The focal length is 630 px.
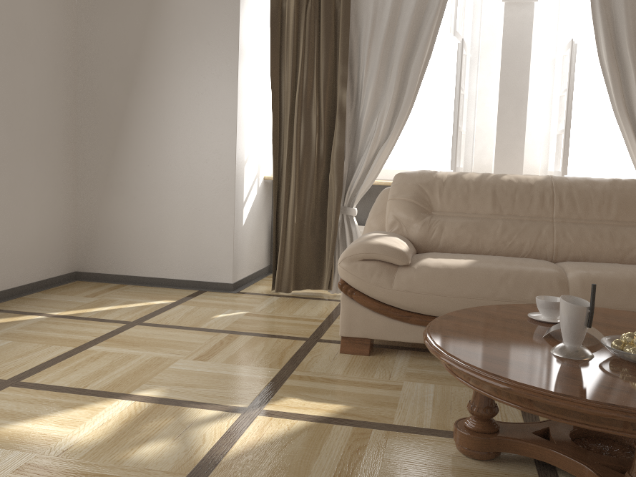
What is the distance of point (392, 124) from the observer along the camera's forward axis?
4306mm

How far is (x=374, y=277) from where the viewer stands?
2965mm

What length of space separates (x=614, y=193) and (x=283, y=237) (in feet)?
6.91

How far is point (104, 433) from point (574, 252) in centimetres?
241

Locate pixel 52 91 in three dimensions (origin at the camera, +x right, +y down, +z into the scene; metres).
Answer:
(-1.77, -0.98, 4.27)

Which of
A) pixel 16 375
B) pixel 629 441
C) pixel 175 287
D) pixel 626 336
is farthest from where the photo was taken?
pixel 175 287

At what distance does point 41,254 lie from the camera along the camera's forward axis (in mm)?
4277

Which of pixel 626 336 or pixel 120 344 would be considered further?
pixel 120 344

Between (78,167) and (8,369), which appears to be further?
(78,167)

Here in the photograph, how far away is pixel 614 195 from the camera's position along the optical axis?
3.33m

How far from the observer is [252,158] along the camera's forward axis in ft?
15.3

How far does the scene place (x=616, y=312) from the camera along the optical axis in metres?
2.37

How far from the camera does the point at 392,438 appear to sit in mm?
2125

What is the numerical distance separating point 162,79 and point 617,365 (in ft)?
11.7

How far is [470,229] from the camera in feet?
11.1

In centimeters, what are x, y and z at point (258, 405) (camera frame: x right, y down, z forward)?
(-22, 62, 238)

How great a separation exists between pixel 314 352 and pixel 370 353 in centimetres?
27

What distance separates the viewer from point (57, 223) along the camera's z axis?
4.42 meters

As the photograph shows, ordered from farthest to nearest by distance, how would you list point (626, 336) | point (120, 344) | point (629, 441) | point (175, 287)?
1. point (175, 287)
2. point (120, 344)
3. point (629, 441)
4. point (626, 336)

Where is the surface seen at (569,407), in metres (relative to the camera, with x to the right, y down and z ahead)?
(0.58, 0.39, 1.45)

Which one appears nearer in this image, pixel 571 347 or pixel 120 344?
pixel 571 347

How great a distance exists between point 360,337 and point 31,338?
161 centimetres

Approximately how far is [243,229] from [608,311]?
276 cm
